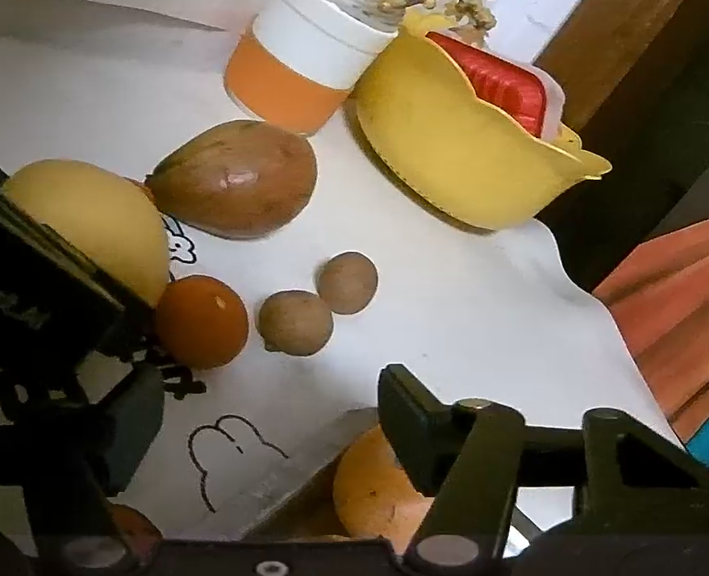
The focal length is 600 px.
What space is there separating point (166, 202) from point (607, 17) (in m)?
0.452

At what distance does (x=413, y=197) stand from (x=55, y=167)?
31.7cm

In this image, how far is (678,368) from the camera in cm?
70.0

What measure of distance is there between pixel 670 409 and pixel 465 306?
1.682 feet

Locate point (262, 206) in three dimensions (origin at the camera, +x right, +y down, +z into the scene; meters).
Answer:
(-0.038, -0.034, 0.250)

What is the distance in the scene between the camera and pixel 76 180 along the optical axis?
0.154 m

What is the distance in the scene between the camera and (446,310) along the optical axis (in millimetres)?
355

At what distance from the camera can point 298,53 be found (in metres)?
0.342

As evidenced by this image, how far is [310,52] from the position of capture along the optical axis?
340mm

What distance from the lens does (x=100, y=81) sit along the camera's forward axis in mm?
290

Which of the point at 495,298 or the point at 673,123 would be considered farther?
the point at 673,123

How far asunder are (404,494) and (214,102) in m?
0.269

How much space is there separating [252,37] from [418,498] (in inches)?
11.55

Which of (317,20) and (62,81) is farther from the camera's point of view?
(317,20)

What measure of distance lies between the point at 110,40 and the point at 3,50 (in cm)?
7.4

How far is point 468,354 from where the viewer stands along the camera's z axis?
335 mm

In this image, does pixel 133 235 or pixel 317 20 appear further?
pixel 317 20

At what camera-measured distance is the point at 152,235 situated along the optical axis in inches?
6.49

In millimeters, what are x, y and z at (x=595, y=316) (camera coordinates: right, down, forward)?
(213, 28, 501)

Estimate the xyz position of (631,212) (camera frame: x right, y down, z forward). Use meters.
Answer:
(0.355, -0.088, 0.708)

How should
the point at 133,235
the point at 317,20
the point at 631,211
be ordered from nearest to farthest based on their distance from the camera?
the point at 133,235 → the point at 317,20 → the point at 631,211

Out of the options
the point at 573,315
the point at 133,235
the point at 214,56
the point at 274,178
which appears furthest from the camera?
the point at 573,315

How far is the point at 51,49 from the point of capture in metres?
0.279
